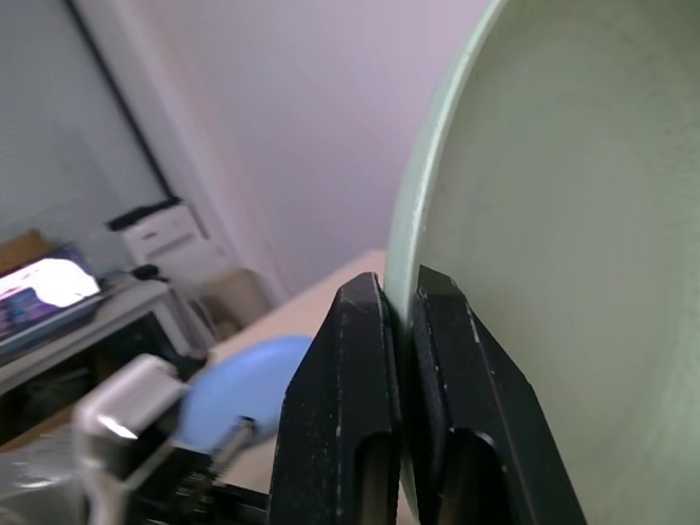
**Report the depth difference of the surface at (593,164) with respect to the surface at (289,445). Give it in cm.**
Depth difference is 7.9 centimeters.

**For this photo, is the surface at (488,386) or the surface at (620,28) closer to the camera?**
The surface at (488,386), by the look of it.

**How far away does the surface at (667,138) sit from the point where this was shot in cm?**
The depth is 16.0 centimeters.

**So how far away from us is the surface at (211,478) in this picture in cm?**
Maybe 23.2 centimeters.

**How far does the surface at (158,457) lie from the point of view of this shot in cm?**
It's about 22.6 centimeters away.

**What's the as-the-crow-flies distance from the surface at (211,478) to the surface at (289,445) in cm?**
roughly 19.9 centimeters

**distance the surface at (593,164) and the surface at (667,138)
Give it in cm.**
About 4.3 centimeters, straight-line.

